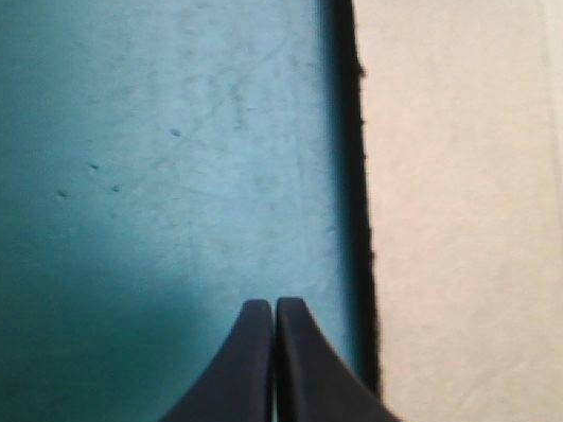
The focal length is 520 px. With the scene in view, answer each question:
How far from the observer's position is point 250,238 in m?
0.188

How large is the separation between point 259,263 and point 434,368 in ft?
0.243

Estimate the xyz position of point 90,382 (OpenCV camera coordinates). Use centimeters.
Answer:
(-6.1, 5.5, 16.8)

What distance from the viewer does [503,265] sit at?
0.679 feet

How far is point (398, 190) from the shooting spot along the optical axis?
19.3 centimetres

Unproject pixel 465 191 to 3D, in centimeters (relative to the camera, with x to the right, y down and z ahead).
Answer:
(7.1, -0.8, 20.3)

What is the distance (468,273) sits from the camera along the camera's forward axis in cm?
20.1

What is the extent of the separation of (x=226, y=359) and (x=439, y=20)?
6.67 inches

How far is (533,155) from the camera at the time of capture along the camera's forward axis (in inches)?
8.49

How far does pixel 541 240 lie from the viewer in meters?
0.215

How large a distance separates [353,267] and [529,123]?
9.4 centimetres

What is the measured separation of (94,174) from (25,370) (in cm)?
6.5

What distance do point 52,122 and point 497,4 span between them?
0.178 metres

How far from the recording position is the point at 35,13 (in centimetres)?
17.3

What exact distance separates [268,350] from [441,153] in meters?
0.133

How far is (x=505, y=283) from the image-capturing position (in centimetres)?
20.7

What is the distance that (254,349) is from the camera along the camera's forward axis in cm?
9.3

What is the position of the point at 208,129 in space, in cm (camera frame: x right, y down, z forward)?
(-2.6, -2.9, 18.6)
